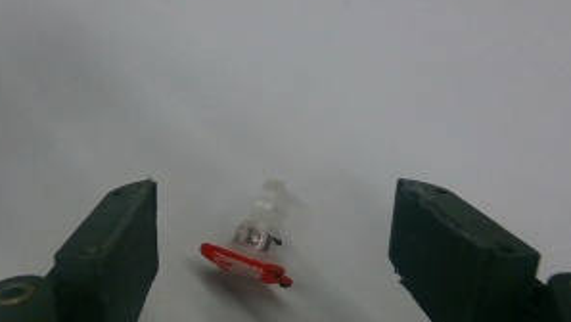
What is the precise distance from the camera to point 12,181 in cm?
14.7

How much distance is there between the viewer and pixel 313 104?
16.9cm

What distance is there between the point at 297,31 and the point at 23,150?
4.95 inches

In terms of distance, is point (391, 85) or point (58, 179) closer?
point (58, 179)

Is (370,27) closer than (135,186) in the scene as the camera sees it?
No

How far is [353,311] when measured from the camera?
0.421 ft

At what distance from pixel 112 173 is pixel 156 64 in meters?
0.055

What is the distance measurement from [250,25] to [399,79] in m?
0.070

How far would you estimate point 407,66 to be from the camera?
0.593 feet

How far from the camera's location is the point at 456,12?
199 millimetres

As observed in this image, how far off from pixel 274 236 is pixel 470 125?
3.43 inches

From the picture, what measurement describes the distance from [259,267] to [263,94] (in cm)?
7.7

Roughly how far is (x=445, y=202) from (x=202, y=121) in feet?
0.334

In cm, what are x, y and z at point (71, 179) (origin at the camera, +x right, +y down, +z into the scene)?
(-8.0, 0.7, 14.8)

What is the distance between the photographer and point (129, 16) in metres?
0.194

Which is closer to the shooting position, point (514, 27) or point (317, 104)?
point (317, 104)

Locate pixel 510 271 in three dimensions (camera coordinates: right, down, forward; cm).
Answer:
(3.6, 1.8, 7.0)

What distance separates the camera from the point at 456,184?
0.152 m

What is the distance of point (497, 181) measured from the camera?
15.4cm

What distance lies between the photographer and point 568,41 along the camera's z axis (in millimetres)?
190

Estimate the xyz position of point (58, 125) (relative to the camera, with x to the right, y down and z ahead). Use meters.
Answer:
(-0.092, -0.015, 0.160)

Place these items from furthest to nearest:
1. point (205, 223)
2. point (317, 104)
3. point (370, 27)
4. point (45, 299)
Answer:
point (370, 27) → point (317, 104) → point (205, 223) → point (45, 299)

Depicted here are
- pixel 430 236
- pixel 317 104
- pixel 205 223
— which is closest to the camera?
pixel 430 236
